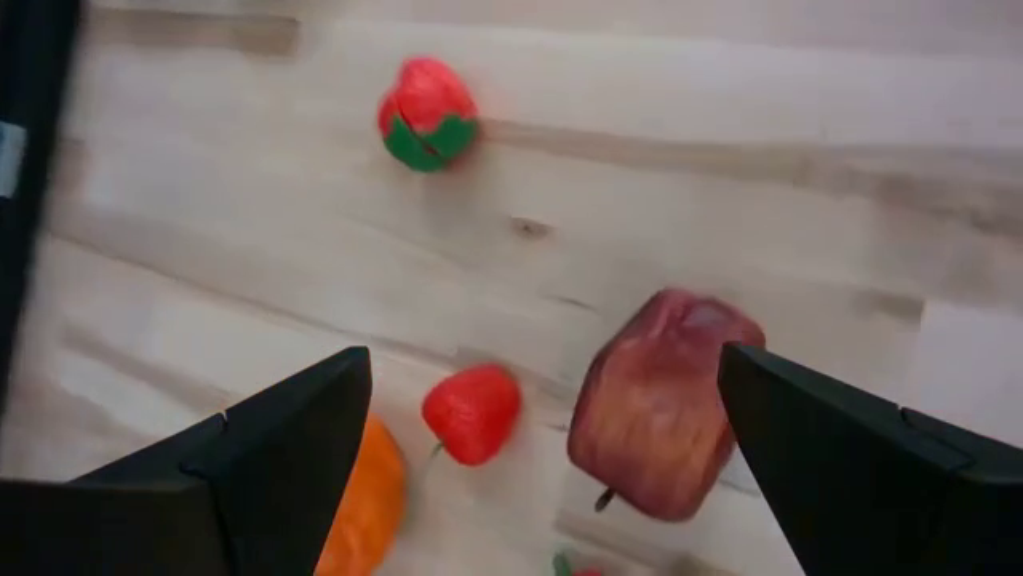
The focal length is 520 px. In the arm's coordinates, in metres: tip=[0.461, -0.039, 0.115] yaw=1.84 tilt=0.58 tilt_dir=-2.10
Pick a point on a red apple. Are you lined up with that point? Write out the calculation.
Red apple: pixel (651, 440)
Going straight down, the gripper lands at: (629, 350)
Error right in the image ≈ 0.008 m
Error up in the image ≈ -0.027 m
Image right, in the arm's axes = (cos(yaw), sin(yaw)) = (cos(1.84), sin(1.84)) = (-0.266, 0.964)
Image up, in the arm's axes = (-sin(yaw), cos(yaw)) = (-0.964, -0.266)
Move = error right × image right + error up × image up = 0.008 × (-0.266, 0.964) + (-0.027) × (-0.964, -0.266) = (0.024, 0.015) m
Target = tip + move = (0.461, -0.039) + (0.024, 0.015) = (0.485, -0.024) m
Length of the move = √(0.024² + 0.015²) = 0.028 m
Lined up (within 0.02 m)? 0.028 ≥ 0.02, so no
